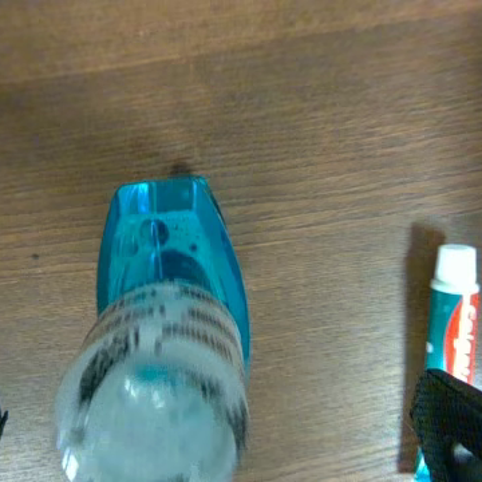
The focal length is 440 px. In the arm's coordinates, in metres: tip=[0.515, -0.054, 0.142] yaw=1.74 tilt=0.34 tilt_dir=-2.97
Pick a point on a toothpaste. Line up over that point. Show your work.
Toothpaste: pixel (453, 326)
Where the gripper would land: (210, 272)
Offset right in the picture ~ 0.129 m
Offset up in the picture ~ -0.024 m
Picture right, in the arm's axes = (cos(yaw), sin(yaw)) = (cos(1.74), sin(1.74)) = (-0.168, 0.986)
Picture up, in the arm's axes = (-sin(yaw), cos(yaw)) = (-0.986, -0.168)
Move = offset right * picture right + offset up * picture up = 0.129 * (-0.168, 0.986) + (-0.024) * (-0.986, -0.168) = (0.002, 0.131) m
Target = tip + move = (0.515, -0.054) + (0.002, 0.131) = (0.517, 0.077) m
Distance to move = sqrt(0.002**2 + 0.131**2) = 0.131 m
Lined up before moving (within 0.02 m)? 0.131 >= 0.02, so no
